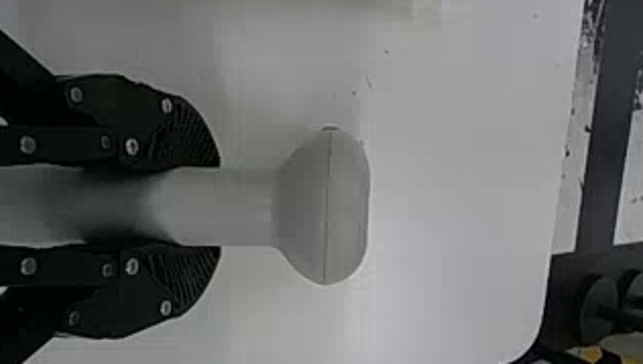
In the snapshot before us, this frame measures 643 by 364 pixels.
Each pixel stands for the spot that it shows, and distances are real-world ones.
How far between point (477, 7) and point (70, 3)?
23.9cm

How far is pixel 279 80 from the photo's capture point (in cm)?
23.7

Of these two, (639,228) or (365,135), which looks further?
(639,228)

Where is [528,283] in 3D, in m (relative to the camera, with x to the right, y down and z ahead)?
(0.180, 0.089, 0.367)

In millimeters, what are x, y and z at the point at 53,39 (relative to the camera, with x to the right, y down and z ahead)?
(-107, -57, 189)

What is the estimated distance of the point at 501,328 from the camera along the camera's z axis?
35.6 centimetres

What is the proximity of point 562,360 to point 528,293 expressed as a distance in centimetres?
104.6

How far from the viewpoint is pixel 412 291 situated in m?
0.301

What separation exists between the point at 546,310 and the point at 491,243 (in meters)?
1.622

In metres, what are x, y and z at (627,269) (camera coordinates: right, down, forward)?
(1.481, 0.422, 1.992)

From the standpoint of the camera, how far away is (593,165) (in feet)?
5.653

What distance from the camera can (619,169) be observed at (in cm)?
183.2

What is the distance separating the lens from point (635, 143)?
6.162 ft

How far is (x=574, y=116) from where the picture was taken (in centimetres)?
161.7

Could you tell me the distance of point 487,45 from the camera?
0.308 meters

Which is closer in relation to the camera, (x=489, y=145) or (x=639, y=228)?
(x=489, y=145)

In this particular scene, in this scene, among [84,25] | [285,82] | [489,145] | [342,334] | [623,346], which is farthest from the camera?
[623,346]

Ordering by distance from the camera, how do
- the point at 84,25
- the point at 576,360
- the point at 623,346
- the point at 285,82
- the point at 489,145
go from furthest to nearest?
the point at 623,346, the point at 576,360, the point at 489,145, the point at 285,82, the point at 84,25

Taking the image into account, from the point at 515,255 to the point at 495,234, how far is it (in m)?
0.035

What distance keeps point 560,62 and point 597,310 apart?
6.168 ft

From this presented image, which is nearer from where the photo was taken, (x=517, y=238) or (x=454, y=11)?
(x=454, y=11)

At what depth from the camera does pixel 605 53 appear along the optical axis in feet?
5.476

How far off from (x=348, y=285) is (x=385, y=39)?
0.152 m
